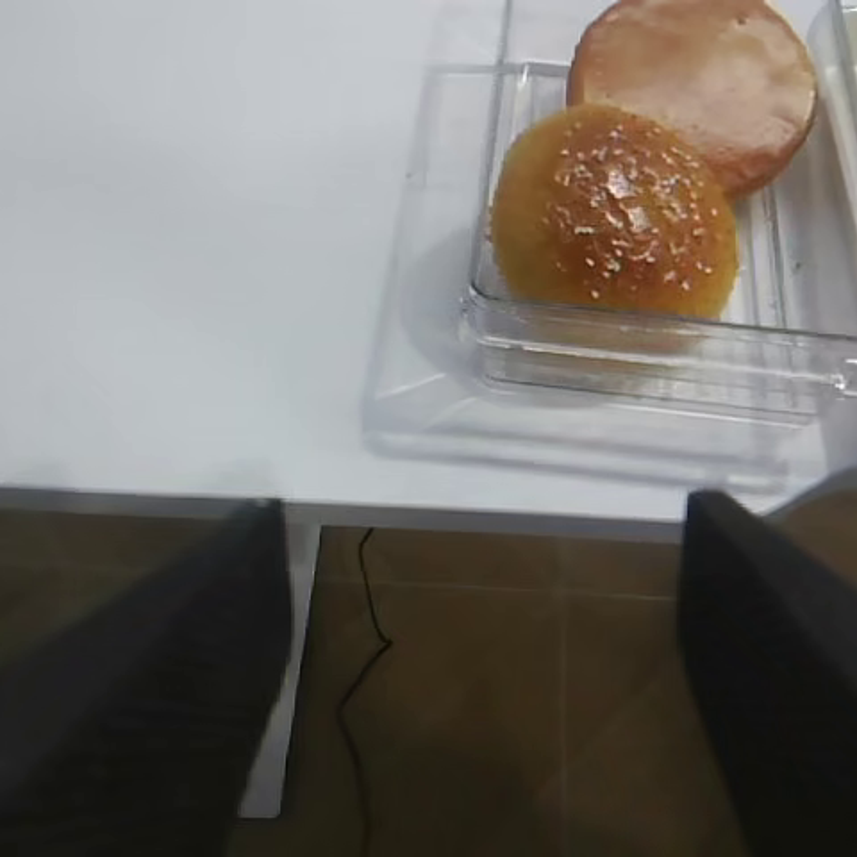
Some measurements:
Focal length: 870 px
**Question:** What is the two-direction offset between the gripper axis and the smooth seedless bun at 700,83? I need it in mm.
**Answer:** 89 to the right, then 56 up

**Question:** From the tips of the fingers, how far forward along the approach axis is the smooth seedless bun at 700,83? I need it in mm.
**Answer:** 258

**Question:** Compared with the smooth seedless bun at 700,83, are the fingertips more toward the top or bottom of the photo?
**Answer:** bottom

